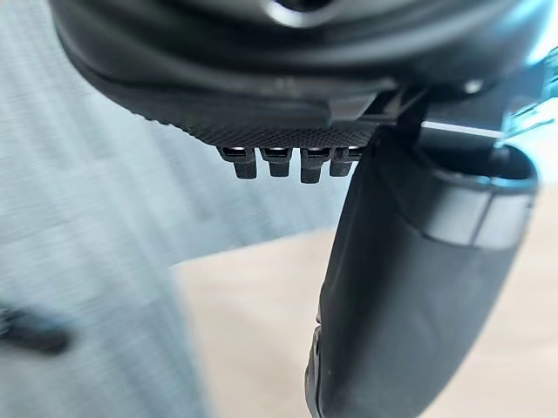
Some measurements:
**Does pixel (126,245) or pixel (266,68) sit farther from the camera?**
Pixel (126,245)

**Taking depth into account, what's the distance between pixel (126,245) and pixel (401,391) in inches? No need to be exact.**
Approx. 28 inches

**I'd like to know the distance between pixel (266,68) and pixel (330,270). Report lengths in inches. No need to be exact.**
Approx. 2 inches

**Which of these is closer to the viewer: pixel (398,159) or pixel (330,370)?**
Pixel (398,159)

